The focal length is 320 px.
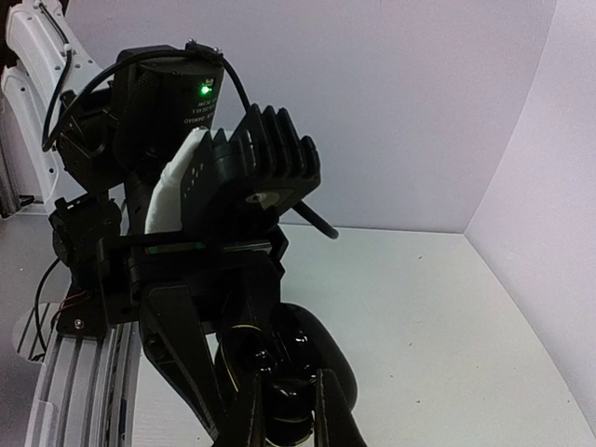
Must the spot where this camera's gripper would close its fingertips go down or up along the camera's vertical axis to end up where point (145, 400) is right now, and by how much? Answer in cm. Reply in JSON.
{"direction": "down", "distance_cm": 15.2}

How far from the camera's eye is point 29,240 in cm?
43.6

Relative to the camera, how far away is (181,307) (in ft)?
0.41

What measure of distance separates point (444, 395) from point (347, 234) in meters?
0.37

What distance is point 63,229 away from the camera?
30.2cm

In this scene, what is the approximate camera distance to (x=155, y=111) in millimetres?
157

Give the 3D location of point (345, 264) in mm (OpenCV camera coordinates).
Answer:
(96, 73, 570)

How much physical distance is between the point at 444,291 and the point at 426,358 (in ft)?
0.59

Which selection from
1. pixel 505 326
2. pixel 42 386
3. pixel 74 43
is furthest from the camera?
pixel 505 326

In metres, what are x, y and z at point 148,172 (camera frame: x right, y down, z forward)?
(-0.090, -0.032, 0.186)

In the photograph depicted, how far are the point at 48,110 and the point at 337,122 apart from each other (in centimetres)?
44.0

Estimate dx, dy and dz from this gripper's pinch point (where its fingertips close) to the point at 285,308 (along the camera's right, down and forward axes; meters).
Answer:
(-0.002, -0.018, 0.035)

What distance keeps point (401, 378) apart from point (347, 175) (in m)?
0.37

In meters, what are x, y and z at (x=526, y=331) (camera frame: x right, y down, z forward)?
(0.472, 0.216, 0.499)

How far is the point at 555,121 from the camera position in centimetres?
48.1

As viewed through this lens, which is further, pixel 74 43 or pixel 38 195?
pixel 38 195

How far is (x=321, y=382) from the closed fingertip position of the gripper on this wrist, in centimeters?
1.5

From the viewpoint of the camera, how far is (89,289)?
14.70 inches

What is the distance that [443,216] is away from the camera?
709mm

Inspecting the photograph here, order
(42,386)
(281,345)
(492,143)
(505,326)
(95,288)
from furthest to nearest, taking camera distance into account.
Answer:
(492,143) → (505,326) → (95,288) → (42,386) → (281,345)

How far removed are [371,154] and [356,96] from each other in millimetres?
118

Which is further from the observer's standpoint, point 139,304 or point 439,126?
point 439,126

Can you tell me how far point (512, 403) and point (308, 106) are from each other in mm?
590

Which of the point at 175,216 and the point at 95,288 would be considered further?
the point at 95,288

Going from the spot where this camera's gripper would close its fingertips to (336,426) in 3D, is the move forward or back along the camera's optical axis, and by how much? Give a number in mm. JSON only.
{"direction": "back", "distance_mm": 29}

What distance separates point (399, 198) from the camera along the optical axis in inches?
25.72

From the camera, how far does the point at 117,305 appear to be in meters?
0.13
